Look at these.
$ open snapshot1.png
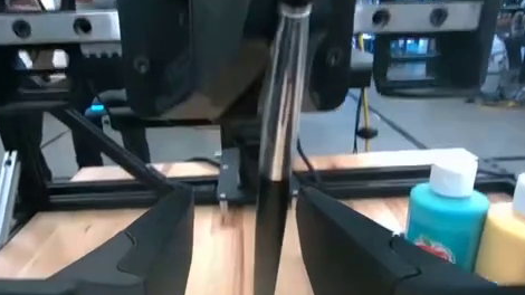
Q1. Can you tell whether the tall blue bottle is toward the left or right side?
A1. right

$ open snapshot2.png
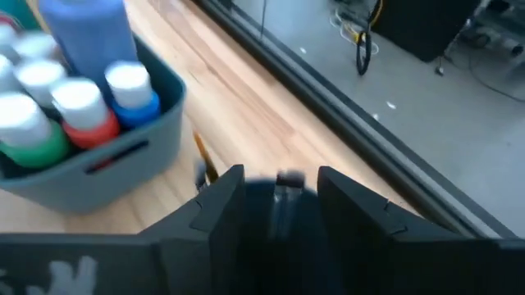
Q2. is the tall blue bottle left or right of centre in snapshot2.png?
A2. left

